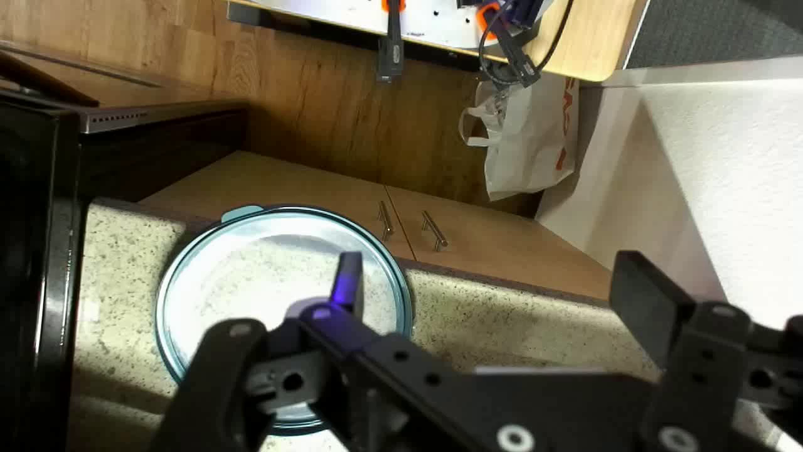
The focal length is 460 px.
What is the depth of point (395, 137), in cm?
136.0
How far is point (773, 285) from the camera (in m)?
0.628
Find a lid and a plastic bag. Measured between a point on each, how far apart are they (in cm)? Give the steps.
Lid: pixel (258, 264), depth: about 53.9 cm
Plastic bag: pixel (528, 115), depth: about 108.8 cm
Offset across the image: about 55.8 cm
Depth offset = 108.8 - 53.9 = 54.9 cm
Straight-line distance = sqrt(offset across the image^2 + depth offset^2) = sqrt(55.8^2 + 54.9^2) = 78.3 cm
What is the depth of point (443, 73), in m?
1.312
